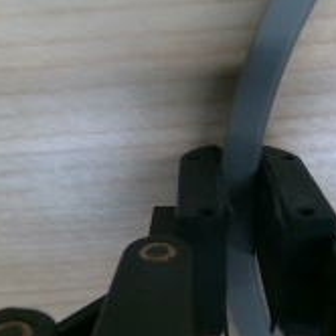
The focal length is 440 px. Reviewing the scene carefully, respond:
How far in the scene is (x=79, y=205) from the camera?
113 mm

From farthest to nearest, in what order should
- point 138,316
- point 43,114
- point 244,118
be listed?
point 43,114
point 244,118
point 138,316

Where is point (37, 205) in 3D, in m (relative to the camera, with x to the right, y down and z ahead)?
(-0.033, 0.010, 0.114)

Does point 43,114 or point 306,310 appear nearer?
point 306,310

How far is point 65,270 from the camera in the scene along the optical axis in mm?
121

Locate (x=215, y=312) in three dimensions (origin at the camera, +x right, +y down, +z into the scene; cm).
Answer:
(0.8, 2.5, 7.5)

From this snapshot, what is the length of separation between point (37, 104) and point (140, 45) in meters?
0.028

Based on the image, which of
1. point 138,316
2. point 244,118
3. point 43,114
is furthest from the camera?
point 43,114

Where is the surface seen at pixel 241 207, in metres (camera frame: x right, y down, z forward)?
(0.015, 0.008, 0.089)

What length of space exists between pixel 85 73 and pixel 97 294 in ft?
0.200

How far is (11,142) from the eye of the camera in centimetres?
10.8

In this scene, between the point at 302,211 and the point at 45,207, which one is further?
the point at 45,207

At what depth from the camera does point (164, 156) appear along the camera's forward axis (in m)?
0.107

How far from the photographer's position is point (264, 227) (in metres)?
0.083

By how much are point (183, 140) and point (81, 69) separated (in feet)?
0.093

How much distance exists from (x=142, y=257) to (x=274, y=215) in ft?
0.078

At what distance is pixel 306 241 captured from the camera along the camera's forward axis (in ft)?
0.228

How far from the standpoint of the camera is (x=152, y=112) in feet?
0.337

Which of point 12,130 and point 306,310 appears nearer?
point 306,310

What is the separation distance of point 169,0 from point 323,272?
0.063m

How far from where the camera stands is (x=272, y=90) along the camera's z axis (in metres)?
0.081

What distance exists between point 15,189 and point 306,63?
3.03 inches

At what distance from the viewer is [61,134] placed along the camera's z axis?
0.348ft
